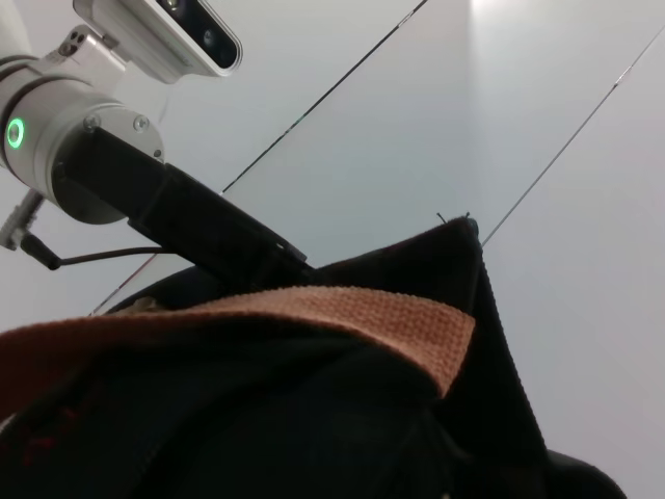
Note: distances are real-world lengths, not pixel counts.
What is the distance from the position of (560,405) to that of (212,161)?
56.0cm

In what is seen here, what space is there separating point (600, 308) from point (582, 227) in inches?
4.20

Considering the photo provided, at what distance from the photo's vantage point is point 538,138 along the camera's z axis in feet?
2.792

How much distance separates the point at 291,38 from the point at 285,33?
0.014 meters

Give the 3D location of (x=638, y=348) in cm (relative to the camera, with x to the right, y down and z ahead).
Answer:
(33.3, 10.9, 70.7)

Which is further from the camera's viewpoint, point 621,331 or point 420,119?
point 420,119

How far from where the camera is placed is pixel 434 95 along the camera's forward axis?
2.995ft

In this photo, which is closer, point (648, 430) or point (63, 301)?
point (648, 430)

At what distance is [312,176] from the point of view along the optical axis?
0.894 meters

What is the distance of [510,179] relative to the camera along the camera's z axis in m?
0.831

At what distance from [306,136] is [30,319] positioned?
1.455 ft

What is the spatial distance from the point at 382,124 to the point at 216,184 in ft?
0.841

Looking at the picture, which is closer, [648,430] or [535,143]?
[648,430]

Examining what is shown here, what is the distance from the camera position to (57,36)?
0.708m

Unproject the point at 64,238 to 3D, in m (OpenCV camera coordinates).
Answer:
(-0.348, -0.016, 0.803)

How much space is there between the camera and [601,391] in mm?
697

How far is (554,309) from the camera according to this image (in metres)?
0.746

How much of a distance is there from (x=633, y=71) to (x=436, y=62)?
0.880 feet

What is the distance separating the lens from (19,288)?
787 millimetres

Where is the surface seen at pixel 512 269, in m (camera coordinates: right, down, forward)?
(0.213, 0.023, 0.776)

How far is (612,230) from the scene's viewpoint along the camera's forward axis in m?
0.773
